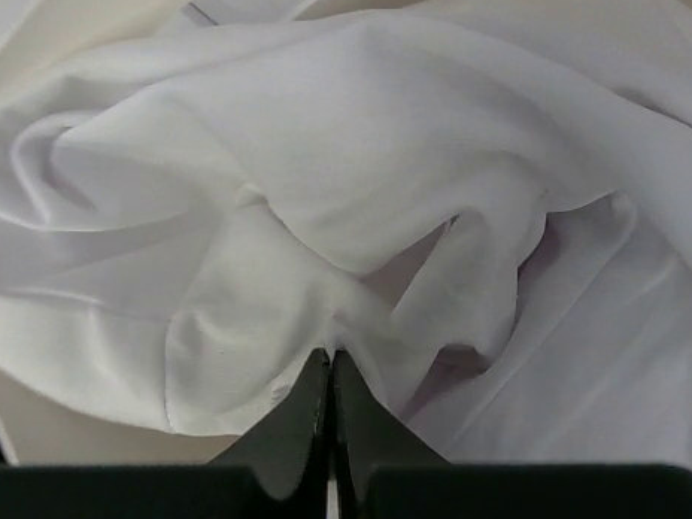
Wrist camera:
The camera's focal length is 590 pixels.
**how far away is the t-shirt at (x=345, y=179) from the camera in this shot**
0.141 metres from the camera.

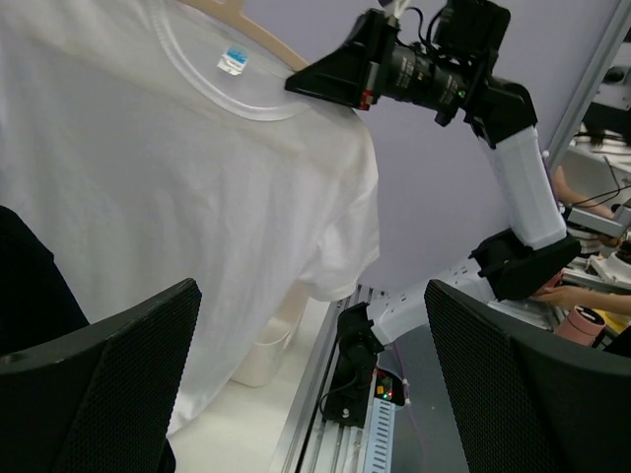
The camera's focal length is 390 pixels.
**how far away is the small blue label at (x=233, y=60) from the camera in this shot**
0.403 metres from the camera.

